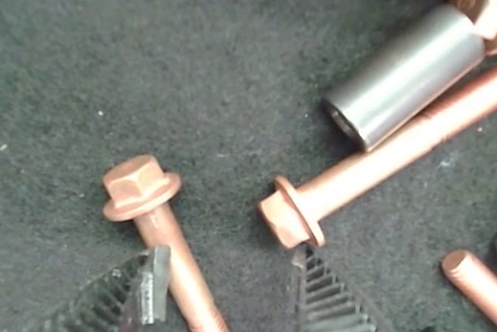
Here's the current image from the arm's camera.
I need the width of the grey sleeve.
Answer:
17 millimeters.
Is the grey sleeve or the copper bolt the nearer one?
Answer:
The grey sleeve.
